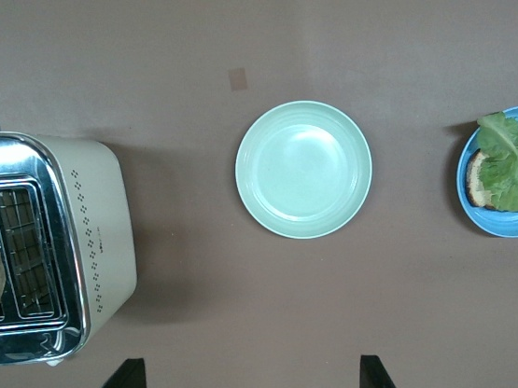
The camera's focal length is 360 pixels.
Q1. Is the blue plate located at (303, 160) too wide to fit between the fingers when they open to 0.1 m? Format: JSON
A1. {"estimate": true}

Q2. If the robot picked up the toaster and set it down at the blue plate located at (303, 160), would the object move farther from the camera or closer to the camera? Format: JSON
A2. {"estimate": "farther"}

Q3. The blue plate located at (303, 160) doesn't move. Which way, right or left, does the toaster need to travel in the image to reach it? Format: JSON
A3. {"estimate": "right"}

